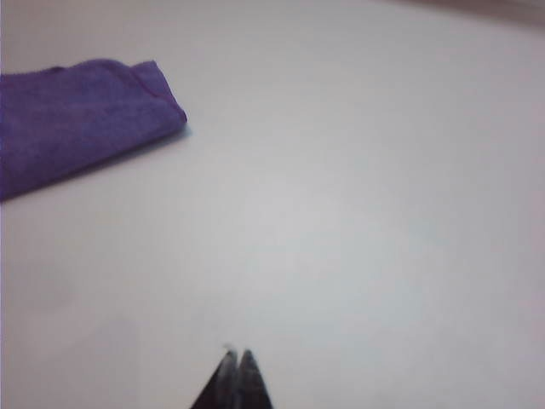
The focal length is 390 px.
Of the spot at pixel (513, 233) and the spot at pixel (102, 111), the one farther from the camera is the spot at pixel (102, 111).
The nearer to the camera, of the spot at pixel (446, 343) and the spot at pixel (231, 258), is the spot at pixel (446, 343).
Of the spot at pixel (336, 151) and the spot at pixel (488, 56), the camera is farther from the spot at pixel (488, 56).
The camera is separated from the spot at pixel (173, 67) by 41.3 cm.
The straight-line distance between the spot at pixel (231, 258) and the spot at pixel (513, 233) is 18.8 cm.
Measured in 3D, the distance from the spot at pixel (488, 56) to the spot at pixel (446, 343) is 34.6 cm.
